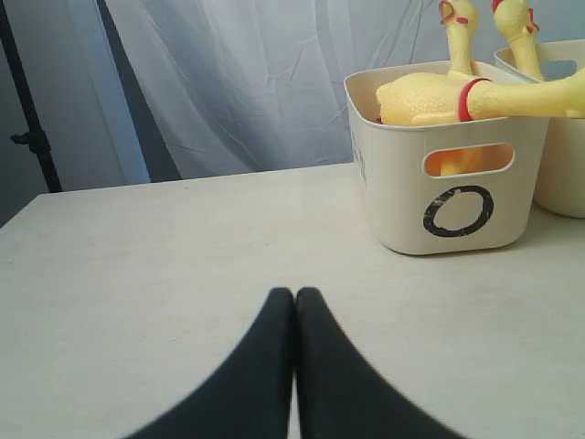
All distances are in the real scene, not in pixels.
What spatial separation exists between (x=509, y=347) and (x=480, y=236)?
12.7 centimetres

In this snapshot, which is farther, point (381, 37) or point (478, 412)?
point (381, 37)

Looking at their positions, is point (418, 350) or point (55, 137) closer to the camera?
point (418, 350)

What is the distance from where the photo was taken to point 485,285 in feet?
1.373

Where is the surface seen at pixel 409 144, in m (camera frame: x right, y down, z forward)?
(0.105, -0.049, 0.400)

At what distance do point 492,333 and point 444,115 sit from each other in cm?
19.3

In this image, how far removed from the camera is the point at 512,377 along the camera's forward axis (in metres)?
0.329

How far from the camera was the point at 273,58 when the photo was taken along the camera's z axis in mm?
794

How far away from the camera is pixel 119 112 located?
101.2 cm

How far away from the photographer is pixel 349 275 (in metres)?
0.454

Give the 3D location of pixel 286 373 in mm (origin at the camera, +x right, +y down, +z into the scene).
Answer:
(-1, 30, 79)

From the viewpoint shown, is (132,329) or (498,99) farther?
(132,329)

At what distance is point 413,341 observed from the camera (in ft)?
1.208

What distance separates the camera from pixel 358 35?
2.485 ft

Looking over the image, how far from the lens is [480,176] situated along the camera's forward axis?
1.355 feet

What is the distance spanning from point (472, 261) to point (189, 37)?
62.2cm

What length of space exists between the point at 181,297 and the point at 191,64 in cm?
53.2

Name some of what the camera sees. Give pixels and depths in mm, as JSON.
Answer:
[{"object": "dark stand", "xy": [29, 137], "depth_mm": 786}]
